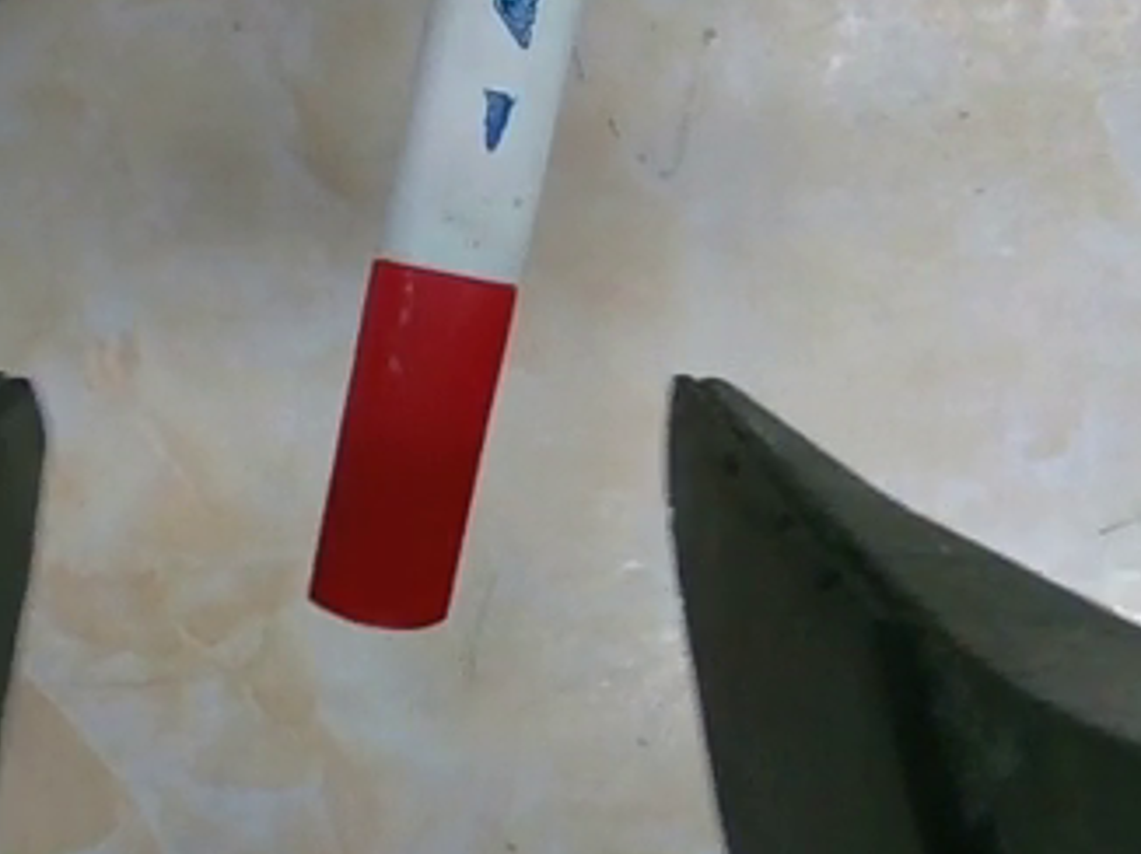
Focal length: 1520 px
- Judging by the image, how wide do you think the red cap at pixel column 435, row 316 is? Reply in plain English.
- Width-wise, the red cap at pixel column 435, row 316 comes in at 0.5 in.
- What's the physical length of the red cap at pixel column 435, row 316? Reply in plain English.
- End to end, the red cap at pixel column 435, row 316 spans about 1.2 in.
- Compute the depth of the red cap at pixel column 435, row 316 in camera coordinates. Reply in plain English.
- From where the picture was taken, the red cap at pixel column 435, row 316 is about 4.9 in away.
